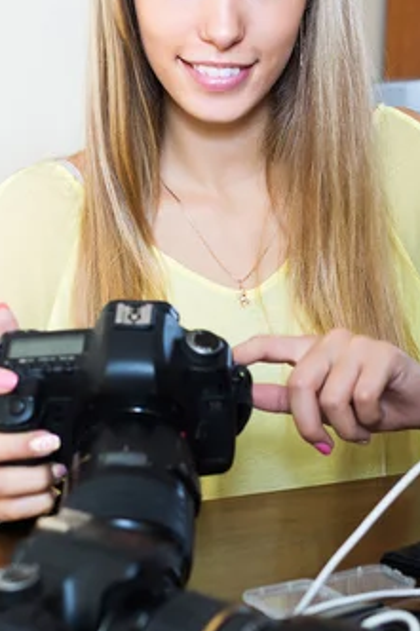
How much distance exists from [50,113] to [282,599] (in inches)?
68.0

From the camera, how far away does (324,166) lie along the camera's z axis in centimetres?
141

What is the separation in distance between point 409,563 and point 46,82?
1.69 meters

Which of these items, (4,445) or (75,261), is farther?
(75,261)

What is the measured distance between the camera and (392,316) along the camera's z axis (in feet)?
4.61

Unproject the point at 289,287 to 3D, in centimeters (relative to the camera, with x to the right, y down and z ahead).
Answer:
(7, -2, 140)

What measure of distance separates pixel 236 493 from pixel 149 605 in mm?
681

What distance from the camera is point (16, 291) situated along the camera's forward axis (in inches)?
53.8

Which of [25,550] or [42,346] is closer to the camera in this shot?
[25,550]

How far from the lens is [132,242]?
54.0 inches

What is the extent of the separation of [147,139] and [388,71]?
5.57ft

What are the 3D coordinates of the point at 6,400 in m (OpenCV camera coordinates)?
(-0.11, 0.05, 0.90)

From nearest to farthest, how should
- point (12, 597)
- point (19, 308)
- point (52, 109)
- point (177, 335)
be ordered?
point (12, 597) < point (177, 335) < point (19, 308) < point (52, 109)

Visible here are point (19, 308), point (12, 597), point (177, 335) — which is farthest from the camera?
point (19, 308)

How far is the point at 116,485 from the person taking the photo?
2.36 feet

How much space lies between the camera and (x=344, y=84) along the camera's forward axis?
4.64 feet

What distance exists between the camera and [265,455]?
4.37ft

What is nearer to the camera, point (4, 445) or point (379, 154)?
point (4, 445)

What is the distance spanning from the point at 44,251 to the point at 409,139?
0.37 meters

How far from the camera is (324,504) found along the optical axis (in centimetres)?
107

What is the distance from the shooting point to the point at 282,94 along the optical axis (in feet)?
4.67

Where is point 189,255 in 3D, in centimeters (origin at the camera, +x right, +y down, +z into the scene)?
(-2, -5, 142)

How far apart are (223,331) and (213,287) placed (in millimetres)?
39
